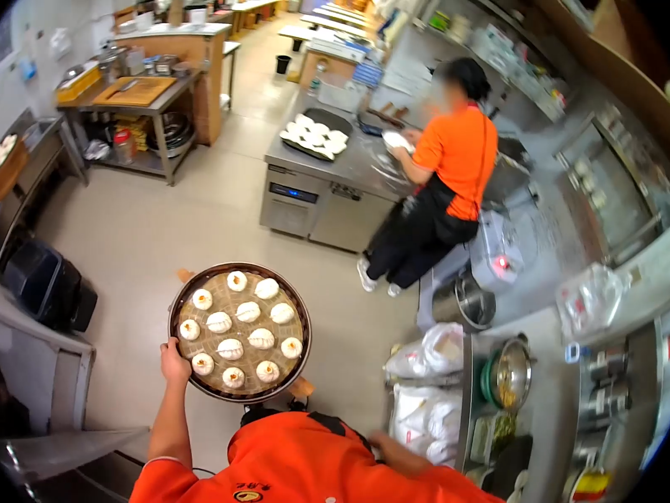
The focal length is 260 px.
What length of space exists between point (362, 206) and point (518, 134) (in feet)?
4.285

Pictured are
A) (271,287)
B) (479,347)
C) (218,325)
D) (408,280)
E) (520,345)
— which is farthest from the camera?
(408,280)

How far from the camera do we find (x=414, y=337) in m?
1.763

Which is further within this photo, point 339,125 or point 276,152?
point 339,125

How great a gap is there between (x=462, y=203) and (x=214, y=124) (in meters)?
2.057

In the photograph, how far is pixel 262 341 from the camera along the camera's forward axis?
0.689 meters

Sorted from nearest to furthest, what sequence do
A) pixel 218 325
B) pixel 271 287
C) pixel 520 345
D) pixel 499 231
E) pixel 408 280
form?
pixel 218 325, pixel 271 287, pixel 520 345, pixel 499 231, pixel 408 280

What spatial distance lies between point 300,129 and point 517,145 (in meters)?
1.608

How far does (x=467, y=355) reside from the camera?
3.217 feet

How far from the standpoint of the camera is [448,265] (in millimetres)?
1691

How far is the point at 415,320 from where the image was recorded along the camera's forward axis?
1861 millimetres

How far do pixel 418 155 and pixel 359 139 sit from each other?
1.605 feet

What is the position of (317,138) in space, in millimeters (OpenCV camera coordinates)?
(-87, -586, 1247)

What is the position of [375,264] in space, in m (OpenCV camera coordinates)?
(0.270, 0.088, 1.724)

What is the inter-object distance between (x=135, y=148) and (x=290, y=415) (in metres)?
2.185

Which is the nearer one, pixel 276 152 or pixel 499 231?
pixel 276 152

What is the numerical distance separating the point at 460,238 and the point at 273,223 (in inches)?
43.47

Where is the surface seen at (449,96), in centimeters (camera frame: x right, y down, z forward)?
(54.8, -72.2, 96.6)

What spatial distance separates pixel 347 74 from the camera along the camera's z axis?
4.499ft

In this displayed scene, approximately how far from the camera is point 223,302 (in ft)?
2.437

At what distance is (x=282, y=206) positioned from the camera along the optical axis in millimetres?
1440

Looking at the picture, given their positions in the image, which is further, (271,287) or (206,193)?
(206,193)

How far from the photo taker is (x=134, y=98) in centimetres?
105.1
